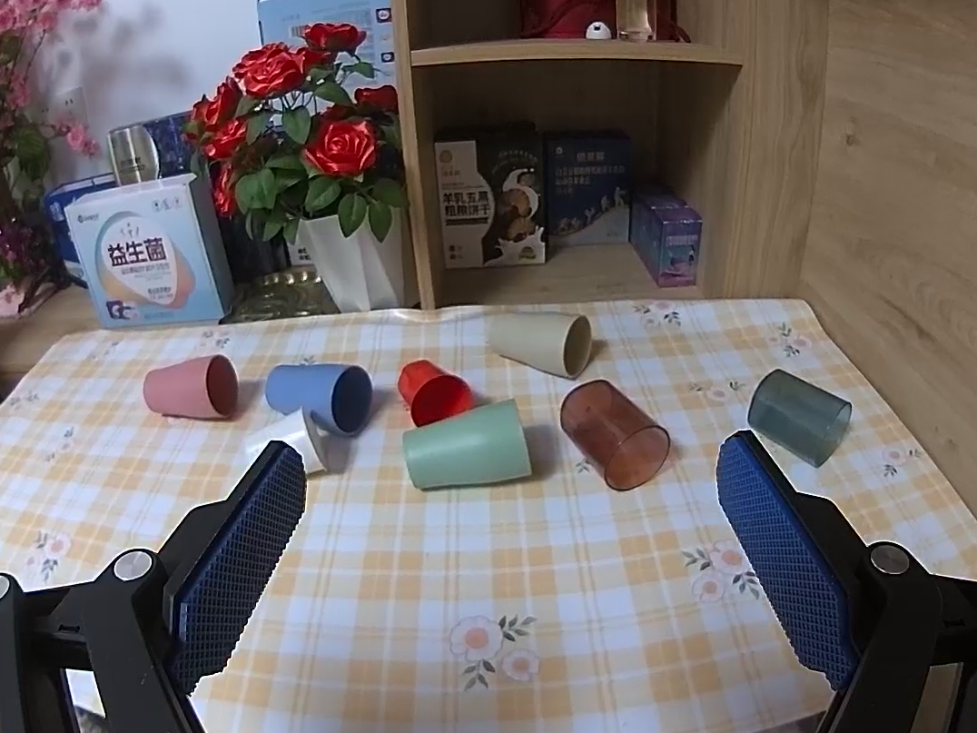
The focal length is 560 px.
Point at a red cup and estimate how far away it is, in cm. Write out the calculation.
Position in the image: (431, 394)
Edges: (403, 399), (461, 378)
Size in pixels = √((461 - 403)² + (399 - 378)²) = 62 px
Physical size ≈ 6.0 cm
Depth = focal length · physical size / size in pixels = 560 · 6.0 / 62 = 54.2 cm
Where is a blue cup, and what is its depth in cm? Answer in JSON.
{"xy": [335, 394], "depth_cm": 54.3}
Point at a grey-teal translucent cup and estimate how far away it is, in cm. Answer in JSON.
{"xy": [789, 411], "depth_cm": 48.1}
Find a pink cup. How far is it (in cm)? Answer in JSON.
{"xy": [199, 386], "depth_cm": 54.4}
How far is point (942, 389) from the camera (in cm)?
44.2
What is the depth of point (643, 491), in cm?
47.2
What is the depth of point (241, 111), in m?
0.576
